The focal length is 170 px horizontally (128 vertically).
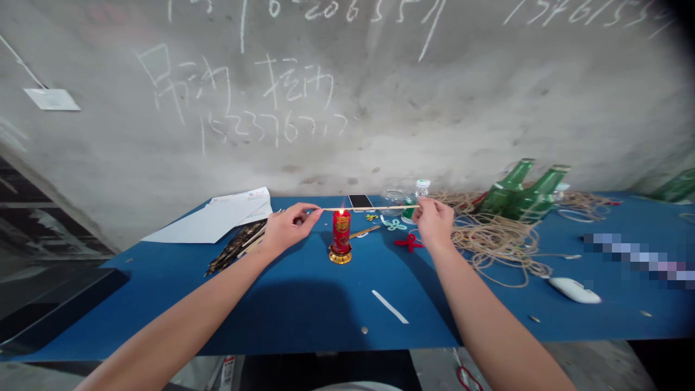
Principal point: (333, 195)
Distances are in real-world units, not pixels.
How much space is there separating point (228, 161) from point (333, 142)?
17.35 inches

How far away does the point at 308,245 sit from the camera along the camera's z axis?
443mm

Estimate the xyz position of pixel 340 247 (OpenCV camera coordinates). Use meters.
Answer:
(0.015, 0.150, 0.368)

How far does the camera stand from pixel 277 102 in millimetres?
568

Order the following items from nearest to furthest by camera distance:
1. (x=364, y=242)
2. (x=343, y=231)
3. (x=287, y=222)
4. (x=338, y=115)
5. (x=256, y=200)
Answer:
(x=287, y=222) < (x=343, y=231) < (x=364, y=242) < (x=338, y=115) < (x=256, y=200)

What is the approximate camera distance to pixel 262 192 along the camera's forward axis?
29.89 inches

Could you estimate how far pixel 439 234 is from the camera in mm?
295

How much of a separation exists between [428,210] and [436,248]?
88 millimetres

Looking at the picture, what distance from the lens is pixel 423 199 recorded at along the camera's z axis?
1.094 ft

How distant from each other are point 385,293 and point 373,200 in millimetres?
445

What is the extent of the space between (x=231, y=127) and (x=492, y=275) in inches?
36.55

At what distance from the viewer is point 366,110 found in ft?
1.932

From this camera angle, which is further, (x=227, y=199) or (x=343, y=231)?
(x=227, y=199)

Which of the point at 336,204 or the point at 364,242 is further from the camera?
the point at 336,204

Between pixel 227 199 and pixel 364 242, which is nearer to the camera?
pixel 364 242

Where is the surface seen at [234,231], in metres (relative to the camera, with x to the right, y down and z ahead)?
(-0.282, 0.140, 0.488)

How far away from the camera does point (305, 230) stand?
30.9 centimetres

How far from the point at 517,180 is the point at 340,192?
578mm

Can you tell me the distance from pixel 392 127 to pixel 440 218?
50.5cm

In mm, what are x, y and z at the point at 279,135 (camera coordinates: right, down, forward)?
(-198, -293, 632)

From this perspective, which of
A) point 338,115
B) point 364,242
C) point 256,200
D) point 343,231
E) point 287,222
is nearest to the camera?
point 287,222

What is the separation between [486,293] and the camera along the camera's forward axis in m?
0.256

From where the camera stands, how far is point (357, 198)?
2.385 ft
